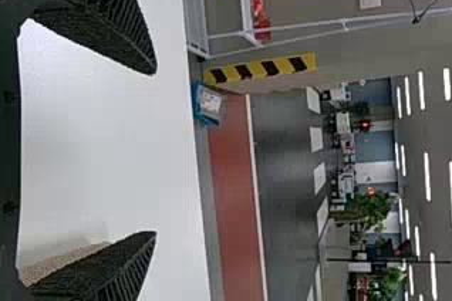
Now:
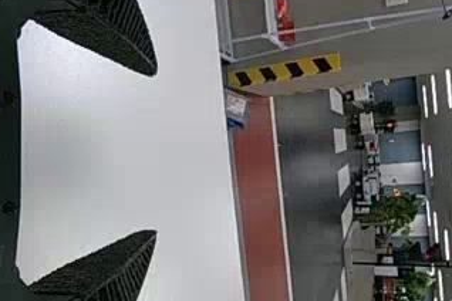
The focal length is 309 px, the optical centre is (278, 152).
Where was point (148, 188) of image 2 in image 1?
[109, 183]
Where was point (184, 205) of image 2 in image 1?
[147, 201]
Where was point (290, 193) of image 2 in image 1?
[266, 192]
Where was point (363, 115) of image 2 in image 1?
[339, 115]
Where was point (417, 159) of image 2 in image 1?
[391, 158]
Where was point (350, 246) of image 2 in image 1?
[325, 243]
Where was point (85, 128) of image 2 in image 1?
[42, 123]
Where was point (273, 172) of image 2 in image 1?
[249, 170]
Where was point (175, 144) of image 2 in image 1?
[138, 140]
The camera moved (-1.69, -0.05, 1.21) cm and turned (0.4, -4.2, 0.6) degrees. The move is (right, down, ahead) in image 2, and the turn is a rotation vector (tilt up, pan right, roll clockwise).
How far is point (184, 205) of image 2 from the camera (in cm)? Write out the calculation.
Same point in image 1: (147, 201)
Lens distortion: small
Without the rotation = (147, 201) rotated by (-0.4, 4.2, -0.6) degrees = (173, 203)
Disparity in x = 173 − 184 = -11 px
Pixels from centre = 173 − 278 = -105 px
Depth = (focal length × move right − pixels from centre × move ahead) / disparity = (309 × (-1.69) − (-105) × 1.21) / (-11) = (-522.21 − (-127.05)) / (-11) = -395.16 / (-11) = 35.9 cm
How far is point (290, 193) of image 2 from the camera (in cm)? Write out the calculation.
Same point in image 1: (266, 192)
Lens distortion: small
Without the rotation = (266, 192) rotated by (-0.4, 4.2, -0.6) degrees = (289, 194)
Disparity in x = 289 − 290 = -1 px, too small to triangulate
Depth ≈ 356.1 cm
